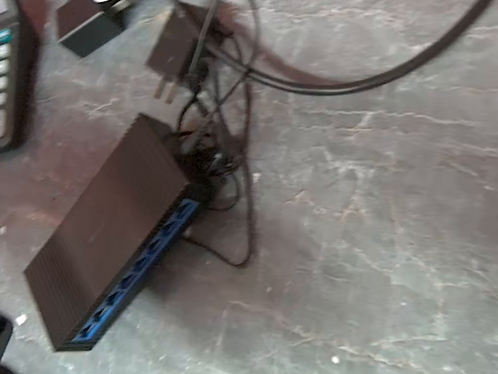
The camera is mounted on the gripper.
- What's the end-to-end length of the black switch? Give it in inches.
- 5.5 inches
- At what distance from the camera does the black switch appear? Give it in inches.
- 11.5 inches
